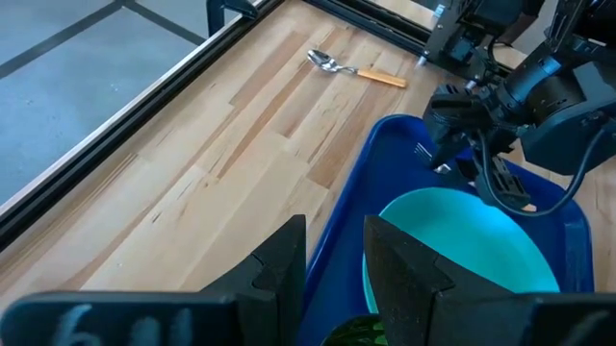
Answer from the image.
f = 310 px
Operator: Tell me the distance from the viewpoint to the surface at column 416, row 95.
Robot: About 578 millimeters.
Operator: Need the closer of the surface at column 449, row 280 and the surface at column 44, row 225 to the camera.
Robot: It looks like the surface at column 449, row 280 is nearer.
Operator: Which one is farther, camera-wise: the surface at column 44, row 134 or the surface at column 84, row 148?
Robot: The surface at column 44, row 134, by depth.
Operator: Compute the depth of the surface at column 382, row 16 in camera coordinates.
Robot: The surface at column 382, row 16 sits about 661 millimeters away.
Operator: What's the z-distance of the surface at column 103, row 93 from the camera?
Robot: Roughly 1527 millimeters from the viewpoint.
